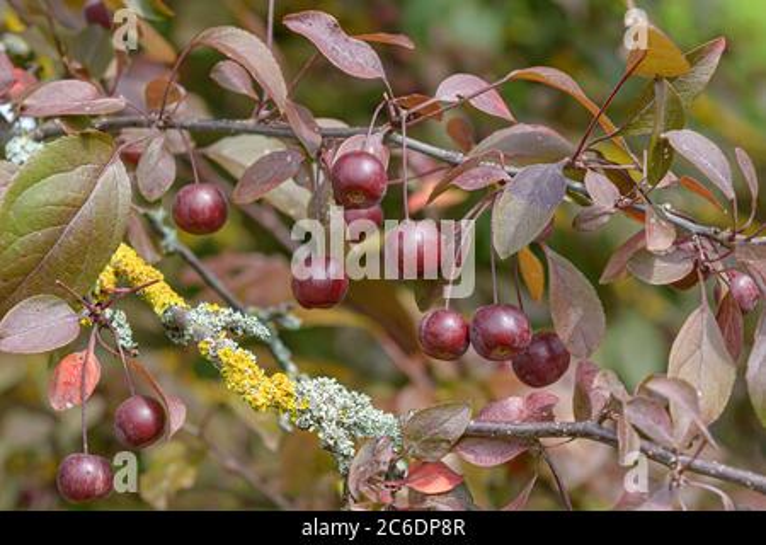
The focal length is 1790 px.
What's the z-distance of the reddish-purple leaf at (574, 307) from the camera? Answer in centimeters. Round it.
=> 48 centimetres.
At what distance from the camera does the spot at (635, 121) appear? Answer in centimeters. Round it.
=> 47 centimetres.
the depth at the cluster of crabapples at (99, 469)? Answer in centimeters. Round it.
=> 45 centimetres.
is the leaf at (703, 361) closer than 30 centimetres to the camera
True or false?
=> False.
Guess how far the spot at (661, 392) is from the lens. Answer in centimeters. Round it.
=> 42 centimetres.
how far is it the cluster of crabapples at (99, 469) to the reddish-purple leaf at (574, 307)
Answer in centimeters. Round it.
=> 13 centimetres.
What distance separates the spot at (5, 319) from the camera? Answer in centimeters. Round it.
=> 44 centimetres.
